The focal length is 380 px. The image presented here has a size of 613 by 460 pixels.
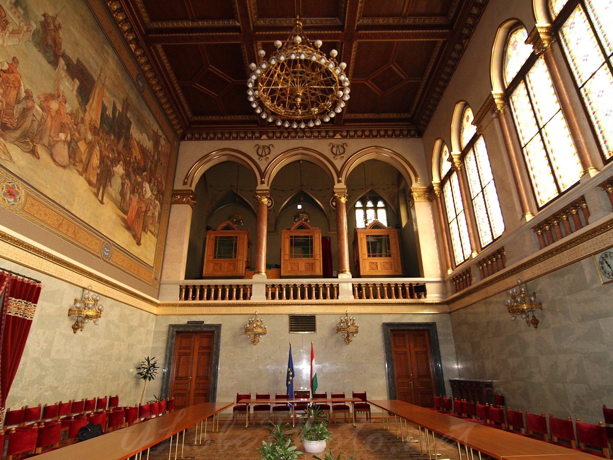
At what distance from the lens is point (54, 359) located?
6.25m

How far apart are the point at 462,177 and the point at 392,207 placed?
704 centimetres

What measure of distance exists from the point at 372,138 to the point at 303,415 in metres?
9.02

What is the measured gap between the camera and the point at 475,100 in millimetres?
9030

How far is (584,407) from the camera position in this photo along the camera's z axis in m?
5.55

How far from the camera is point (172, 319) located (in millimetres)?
10687

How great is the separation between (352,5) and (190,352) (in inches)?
390

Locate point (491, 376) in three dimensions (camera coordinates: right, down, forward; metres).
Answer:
(4.00, 3.16, 8.22)

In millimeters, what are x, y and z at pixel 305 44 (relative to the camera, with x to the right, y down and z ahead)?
(-32, -4248, 8641)

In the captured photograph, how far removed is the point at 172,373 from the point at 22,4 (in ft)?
28.5

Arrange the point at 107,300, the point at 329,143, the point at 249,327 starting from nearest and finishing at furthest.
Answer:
the point at 107,300, the point at 249,327, the point at 329,143

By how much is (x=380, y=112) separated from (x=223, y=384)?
978cm

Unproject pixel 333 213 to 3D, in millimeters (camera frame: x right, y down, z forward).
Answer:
(1258, -760, 17399)

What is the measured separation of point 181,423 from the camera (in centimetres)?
526

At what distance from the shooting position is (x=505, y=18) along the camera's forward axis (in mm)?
7706

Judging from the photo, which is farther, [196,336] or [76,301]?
[196,336]

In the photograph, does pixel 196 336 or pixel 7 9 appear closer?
pixel 7 9

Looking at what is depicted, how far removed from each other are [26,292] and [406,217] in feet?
43.3

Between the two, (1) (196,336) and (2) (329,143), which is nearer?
(1) (196,336)

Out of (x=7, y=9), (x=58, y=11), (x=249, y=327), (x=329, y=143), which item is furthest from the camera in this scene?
(x=329, y=143)

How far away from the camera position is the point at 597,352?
210 inches

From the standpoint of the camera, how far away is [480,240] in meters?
9.17

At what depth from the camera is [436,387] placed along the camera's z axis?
10130 mm
